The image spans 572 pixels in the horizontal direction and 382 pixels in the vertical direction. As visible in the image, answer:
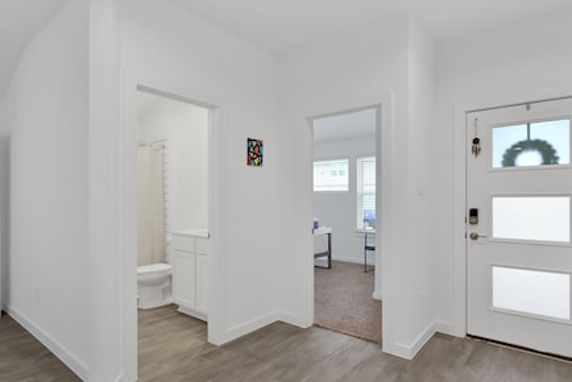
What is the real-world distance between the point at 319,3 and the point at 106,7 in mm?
1469

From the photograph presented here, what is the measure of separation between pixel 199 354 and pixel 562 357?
9.14 ft

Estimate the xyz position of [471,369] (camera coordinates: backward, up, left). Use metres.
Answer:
(-2.48, -1.29, -1.33)

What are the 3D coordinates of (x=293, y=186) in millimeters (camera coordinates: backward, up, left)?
(-3394, 40, -69)

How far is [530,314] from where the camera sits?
2.79 m

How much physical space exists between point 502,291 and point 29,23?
4573mm

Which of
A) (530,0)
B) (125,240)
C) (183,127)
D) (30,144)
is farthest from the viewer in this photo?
(183,127)

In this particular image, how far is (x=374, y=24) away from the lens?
2920 millimetres

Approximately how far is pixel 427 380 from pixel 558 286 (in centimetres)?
132

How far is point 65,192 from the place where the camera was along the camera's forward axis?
2.54 metres

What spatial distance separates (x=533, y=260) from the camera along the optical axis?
2794 millimetres

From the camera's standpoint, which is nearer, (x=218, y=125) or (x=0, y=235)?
(x=218, y=125)

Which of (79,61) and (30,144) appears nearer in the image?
(79,61)

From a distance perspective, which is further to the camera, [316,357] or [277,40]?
[277,40]

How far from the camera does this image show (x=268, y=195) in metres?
3.33

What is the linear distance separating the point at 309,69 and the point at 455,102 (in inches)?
53.4

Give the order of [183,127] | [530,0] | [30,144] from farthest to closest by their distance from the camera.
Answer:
[183,127] > [30,144] > [530,0]

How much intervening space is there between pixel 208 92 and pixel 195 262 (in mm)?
1652

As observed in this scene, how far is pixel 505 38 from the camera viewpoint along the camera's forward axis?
2922 millimetres

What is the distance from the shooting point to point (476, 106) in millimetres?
3033

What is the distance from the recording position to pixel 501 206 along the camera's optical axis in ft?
9.64

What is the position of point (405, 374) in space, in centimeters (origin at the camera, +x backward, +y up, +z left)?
(-241, -129, -83)

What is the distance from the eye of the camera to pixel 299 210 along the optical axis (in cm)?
335
